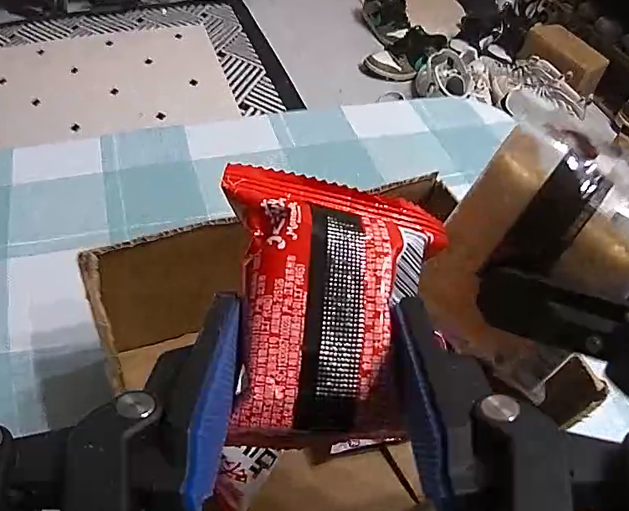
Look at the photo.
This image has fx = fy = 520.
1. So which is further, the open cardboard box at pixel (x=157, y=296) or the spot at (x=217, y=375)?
open cardboard box at pixel (x=157, y=296)
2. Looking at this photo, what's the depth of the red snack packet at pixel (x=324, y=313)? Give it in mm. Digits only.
117
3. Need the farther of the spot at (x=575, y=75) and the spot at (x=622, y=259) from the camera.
spot at (x=575, y=75)
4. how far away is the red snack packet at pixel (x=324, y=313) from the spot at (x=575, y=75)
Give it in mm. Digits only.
1495
